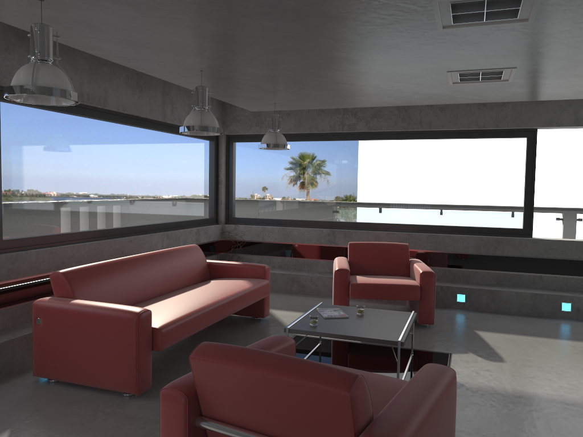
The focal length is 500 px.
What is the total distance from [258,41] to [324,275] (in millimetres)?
4561

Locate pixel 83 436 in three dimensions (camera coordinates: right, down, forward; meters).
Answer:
(-1.32, 1.39, 3.21)

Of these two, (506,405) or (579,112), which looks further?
(579,112)

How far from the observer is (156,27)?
3.32 meters

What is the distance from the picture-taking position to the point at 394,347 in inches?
202

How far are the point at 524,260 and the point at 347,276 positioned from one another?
2713mm

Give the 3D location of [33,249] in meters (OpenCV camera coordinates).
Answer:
(-2.49, 0.30, 4.88)

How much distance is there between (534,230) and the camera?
29.7 feet

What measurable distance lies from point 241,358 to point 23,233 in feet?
11.8

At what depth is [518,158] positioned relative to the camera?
7010 millimetres

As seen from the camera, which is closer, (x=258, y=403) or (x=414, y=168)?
(x=258, y=403)

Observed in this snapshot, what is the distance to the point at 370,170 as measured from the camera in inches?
304

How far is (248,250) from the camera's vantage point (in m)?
8.27

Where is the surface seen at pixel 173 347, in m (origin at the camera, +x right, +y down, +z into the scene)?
(-1.17, 1.28, 5.01)

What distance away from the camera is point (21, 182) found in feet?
15.8

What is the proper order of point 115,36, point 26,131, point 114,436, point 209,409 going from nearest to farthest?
point 209,409 → point 114,436 → point 115,36 → point 26,131

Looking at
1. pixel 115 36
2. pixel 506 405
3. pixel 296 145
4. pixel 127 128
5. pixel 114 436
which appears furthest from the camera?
pixel 296 145

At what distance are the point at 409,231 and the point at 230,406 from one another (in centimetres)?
564

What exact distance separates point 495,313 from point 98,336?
4.98 m

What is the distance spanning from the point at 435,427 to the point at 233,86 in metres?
3.96

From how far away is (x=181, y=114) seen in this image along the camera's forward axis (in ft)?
23.4

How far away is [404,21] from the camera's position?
10.2ft
